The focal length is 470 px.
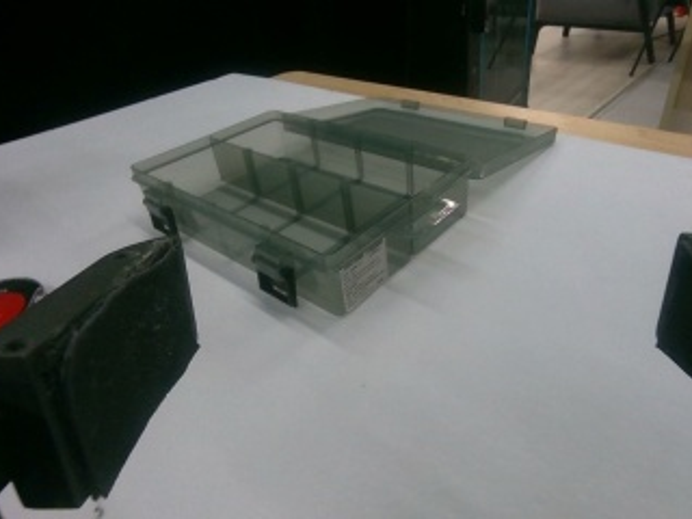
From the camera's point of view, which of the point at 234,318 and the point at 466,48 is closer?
the point at 234,318

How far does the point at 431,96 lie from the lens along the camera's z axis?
594 millimetres

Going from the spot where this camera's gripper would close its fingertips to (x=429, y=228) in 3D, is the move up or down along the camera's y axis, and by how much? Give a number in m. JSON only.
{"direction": "up", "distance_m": 0.025}

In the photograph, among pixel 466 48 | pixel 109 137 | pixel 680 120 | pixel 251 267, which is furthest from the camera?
pixel 466 48

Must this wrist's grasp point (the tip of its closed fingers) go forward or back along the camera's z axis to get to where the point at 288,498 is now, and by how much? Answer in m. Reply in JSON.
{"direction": "forward", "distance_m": 0.061}

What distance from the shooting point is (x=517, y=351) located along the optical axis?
0.690 ft

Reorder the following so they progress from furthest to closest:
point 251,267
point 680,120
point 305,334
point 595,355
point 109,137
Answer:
1. point 680,120
2. point 109,137
3. point 251,267
4. point 305,334
5. point 595,355

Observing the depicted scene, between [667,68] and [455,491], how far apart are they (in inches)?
132.18

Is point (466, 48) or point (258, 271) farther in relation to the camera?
point (466, 48)

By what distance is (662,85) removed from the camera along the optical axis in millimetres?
2403

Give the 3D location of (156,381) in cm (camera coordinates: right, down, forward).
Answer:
(-3.0, 2.0, 7.8)

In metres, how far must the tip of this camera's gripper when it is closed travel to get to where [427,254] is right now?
0.175

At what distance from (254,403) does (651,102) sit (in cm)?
268.7

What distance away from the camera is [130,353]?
72mm

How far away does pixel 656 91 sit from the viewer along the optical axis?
2.335 m

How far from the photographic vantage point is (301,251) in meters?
0.231

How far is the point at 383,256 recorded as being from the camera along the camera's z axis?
0.826ft

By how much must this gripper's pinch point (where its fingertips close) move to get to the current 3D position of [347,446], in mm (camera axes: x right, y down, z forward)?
(-19, 67, 74)

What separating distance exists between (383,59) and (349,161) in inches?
45.29

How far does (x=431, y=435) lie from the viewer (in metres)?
0.183

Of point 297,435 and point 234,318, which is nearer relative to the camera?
point 297,435

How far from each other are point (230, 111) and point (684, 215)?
1.545 ft

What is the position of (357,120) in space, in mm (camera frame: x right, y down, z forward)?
(13, -137, 461)

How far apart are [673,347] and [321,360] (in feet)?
0.554

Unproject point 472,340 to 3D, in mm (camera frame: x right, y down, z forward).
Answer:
(61, 39, 220)

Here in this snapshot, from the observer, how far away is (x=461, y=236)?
0.961ft

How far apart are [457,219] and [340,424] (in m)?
0.163
